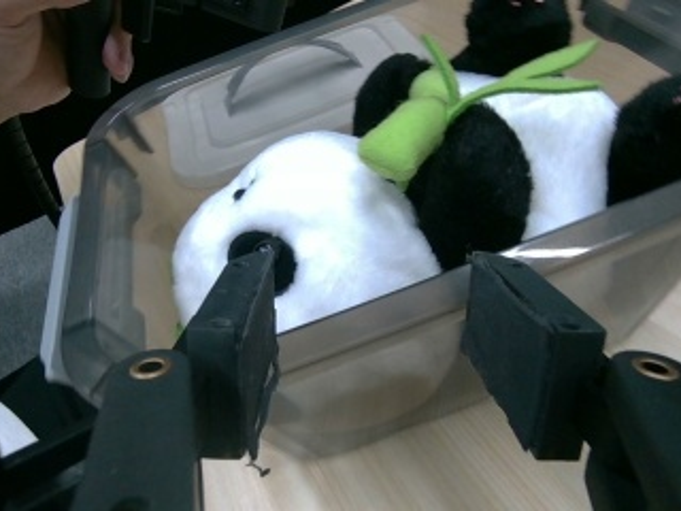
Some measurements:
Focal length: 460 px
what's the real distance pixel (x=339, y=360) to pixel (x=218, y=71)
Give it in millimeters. 185 mm
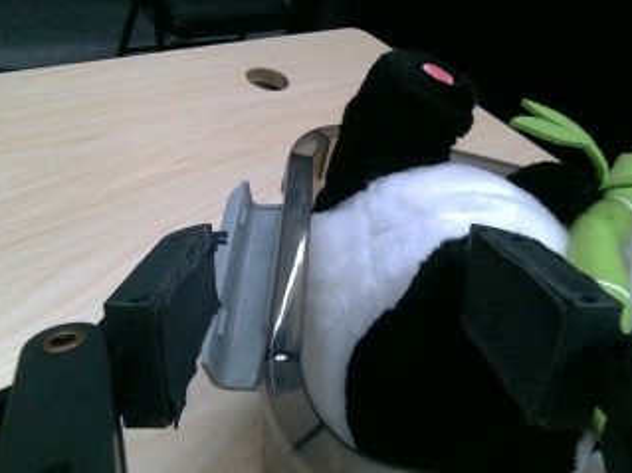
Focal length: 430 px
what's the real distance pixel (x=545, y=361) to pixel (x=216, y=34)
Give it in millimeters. 1203 mm
